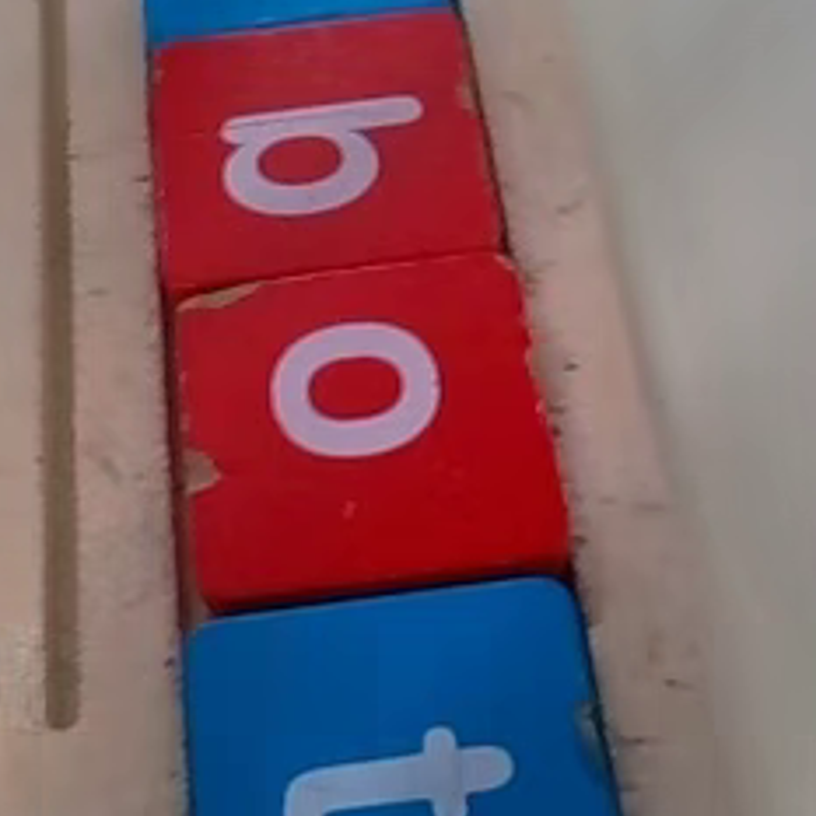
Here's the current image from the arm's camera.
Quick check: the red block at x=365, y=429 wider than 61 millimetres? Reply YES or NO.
NO

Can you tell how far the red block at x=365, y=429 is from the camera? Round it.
I'd say 12 centimetres.

